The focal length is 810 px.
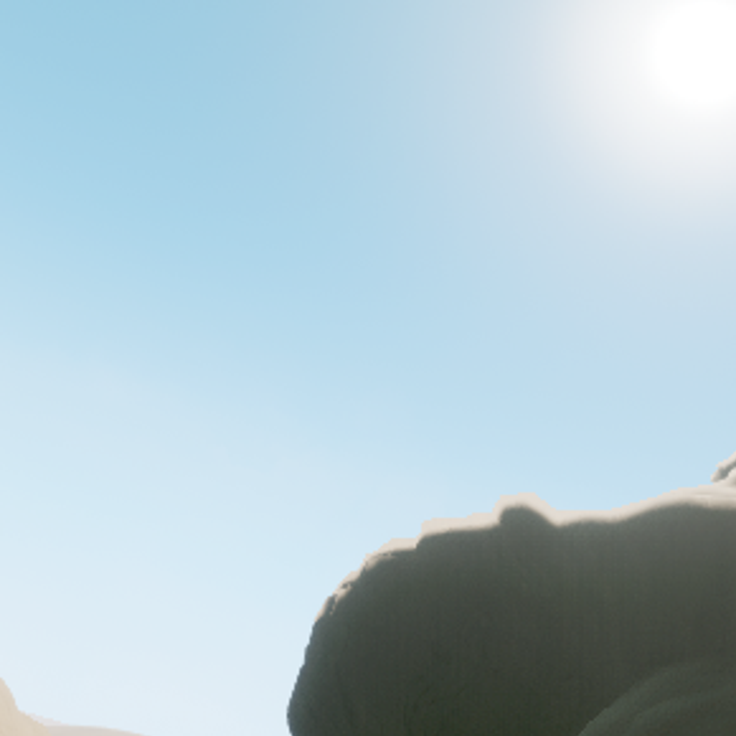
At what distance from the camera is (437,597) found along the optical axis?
123ft

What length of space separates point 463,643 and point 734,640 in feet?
37.3

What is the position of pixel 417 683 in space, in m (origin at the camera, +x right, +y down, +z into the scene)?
(2.24, 12.67, 35.93)

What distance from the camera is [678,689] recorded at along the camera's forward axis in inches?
1029

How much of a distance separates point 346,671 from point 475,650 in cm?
658

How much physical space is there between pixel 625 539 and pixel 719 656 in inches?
240

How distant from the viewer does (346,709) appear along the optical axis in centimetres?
3842

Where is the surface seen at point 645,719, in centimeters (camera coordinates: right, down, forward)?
(799, 966, 2439)

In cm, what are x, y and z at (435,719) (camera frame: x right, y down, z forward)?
(282, 1337, 3418)

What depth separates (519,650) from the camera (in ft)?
114

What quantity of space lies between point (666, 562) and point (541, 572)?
19.2 feet

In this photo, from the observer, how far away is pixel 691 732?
75.5 ft

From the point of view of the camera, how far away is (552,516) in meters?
35.0

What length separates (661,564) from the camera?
31.4 m

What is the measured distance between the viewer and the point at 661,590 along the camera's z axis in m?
31.1

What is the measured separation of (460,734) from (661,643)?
8.70 m

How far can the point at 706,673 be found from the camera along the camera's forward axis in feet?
86.8

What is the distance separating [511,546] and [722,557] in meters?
9.33
